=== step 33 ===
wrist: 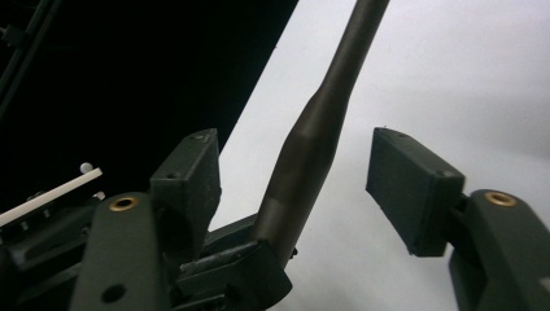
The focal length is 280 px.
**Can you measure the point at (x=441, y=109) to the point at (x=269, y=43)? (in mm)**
1048

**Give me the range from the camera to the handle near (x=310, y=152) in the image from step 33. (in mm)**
101

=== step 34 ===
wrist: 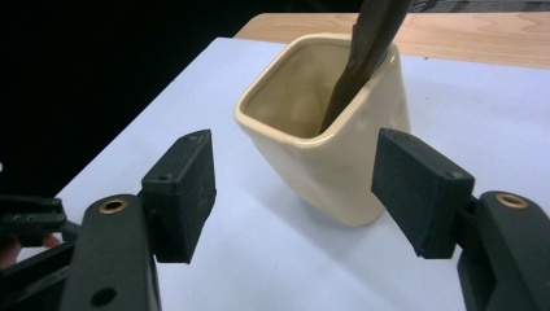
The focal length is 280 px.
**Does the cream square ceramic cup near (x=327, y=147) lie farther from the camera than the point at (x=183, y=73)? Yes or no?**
no

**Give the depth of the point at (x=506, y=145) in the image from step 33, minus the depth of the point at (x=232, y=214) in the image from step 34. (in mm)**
-130

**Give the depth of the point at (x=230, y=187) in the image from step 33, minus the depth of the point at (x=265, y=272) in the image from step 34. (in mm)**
125

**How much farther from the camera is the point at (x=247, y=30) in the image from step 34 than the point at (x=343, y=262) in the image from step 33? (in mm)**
352

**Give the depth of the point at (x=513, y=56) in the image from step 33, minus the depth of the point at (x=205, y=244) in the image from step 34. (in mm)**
-108

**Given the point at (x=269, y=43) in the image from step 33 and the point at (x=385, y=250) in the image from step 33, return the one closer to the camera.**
point at (x=385, y=250) in the image from step 33

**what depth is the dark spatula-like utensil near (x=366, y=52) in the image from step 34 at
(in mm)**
135

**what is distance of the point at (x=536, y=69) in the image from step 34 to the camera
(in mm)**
230

